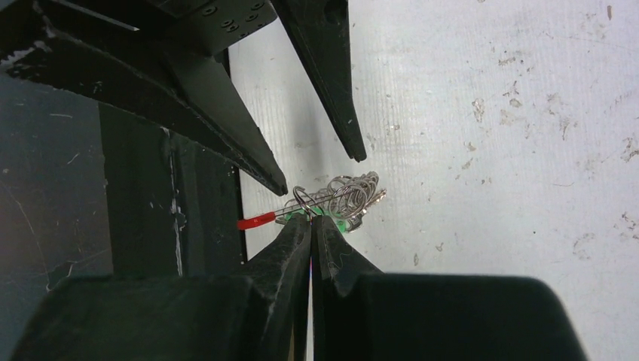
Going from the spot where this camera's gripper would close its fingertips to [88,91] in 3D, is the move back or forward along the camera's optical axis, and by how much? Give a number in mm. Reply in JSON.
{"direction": "back", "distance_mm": 53}

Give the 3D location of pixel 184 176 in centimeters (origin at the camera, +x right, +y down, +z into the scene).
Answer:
(-13.0, -0.3, 31.8)

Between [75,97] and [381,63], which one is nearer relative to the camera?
[381,63]

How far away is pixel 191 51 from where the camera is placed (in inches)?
5.30

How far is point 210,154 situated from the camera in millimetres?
316

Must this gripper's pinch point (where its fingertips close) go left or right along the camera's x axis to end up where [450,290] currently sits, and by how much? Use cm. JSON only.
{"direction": "right", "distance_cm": 1.6}

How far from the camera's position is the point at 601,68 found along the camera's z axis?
285 millimetres

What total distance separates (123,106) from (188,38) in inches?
1.61

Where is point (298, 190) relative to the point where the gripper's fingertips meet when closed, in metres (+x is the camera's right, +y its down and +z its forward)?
(-0.015, -0.008, 0.157)

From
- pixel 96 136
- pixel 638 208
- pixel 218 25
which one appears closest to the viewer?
pixel 218 25

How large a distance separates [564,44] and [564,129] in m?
0.076

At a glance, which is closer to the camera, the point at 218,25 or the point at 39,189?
the point at 218,25

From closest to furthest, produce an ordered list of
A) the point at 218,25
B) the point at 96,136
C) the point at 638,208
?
the point at 218,25 → the point at 638,208 → the point at 96,136

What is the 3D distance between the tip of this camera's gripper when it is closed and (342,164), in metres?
0.161

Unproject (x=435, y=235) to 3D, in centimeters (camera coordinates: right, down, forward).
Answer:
(10.8, 5.0, 29.6)

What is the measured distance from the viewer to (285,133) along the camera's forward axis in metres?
0.310

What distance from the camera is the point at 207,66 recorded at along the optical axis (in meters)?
0.143

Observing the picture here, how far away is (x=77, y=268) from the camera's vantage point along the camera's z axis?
32.8 centimetres

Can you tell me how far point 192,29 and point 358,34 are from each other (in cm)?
21.4

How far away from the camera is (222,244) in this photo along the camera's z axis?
0.315 m

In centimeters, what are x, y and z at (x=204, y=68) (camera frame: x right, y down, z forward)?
(-4.8, -4.7, 13.8)

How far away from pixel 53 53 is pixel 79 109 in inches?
12.14

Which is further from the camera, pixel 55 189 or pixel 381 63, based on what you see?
pixel 55 189

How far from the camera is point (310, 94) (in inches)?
12.14

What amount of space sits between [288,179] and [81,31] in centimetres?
23.4

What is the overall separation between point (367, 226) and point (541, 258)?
0.156 m

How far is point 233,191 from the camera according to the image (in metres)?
0.315
